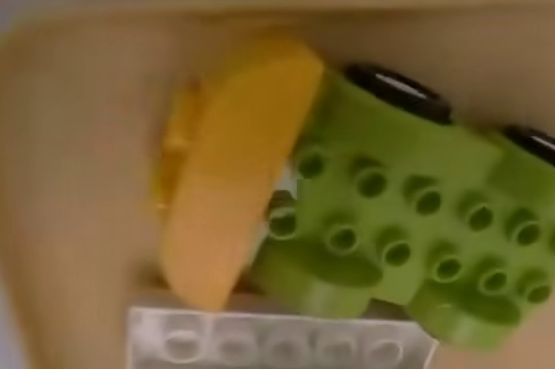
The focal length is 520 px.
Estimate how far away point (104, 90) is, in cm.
13.0
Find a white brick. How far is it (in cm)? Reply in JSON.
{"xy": [276, 349], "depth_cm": 16.3}
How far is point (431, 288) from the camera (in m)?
0.14
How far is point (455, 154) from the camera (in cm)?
12.5
